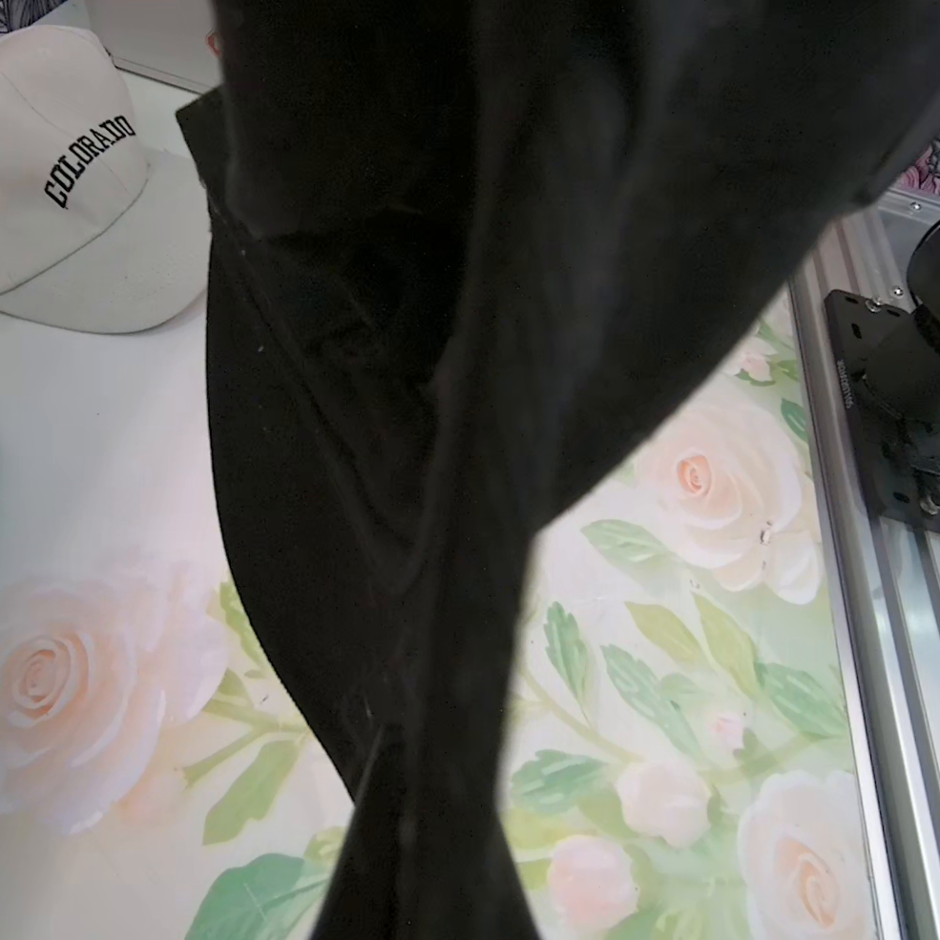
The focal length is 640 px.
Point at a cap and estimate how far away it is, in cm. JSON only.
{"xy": [33, 217], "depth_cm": 40.2}
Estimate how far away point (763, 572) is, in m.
0.38
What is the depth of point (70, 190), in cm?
40.9
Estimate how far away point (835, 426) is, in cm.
45.3
